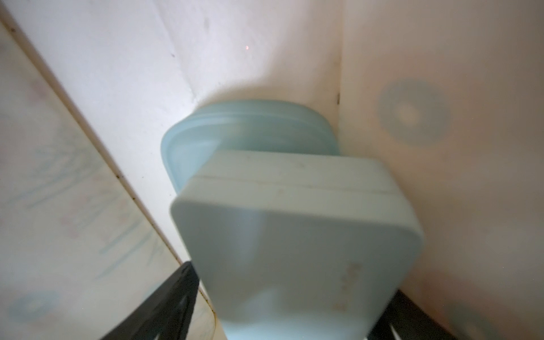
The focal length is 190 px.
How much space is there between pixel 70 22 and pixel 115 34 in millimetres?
21

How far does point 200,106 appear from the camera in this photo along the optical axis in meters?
0.09

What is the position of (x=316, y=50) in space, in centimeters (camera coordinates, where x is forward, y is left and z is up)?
(7.2, -1.6, 4.1)

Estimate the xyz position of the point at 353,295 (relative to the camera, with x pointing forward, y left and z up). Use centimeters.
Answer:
(6.6, -2.8, -4.1)

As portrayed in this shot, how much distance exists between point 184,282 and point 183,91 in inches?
3.12

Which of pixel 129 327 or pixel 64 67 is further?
pixel 64 67

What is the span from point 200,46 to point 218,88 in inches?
0.62

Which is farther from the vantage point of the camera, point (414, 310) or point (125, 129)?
point (125, 129)

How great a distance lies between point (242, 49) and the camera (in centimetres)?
7.4

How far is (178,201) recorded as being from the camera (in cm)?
6.0

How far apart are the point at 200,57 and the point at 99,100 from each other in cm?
6.3

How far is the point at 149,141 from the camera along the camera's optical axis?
103 mm

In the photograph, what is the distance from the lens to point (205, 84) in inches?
3.30

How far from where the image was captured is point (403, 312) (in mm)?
67

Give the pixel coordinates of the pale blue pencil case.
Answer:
(294, 235)

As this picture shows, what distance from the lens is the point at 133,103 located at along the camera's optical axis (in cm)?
9.4

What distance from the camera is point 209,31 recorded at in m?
0.07
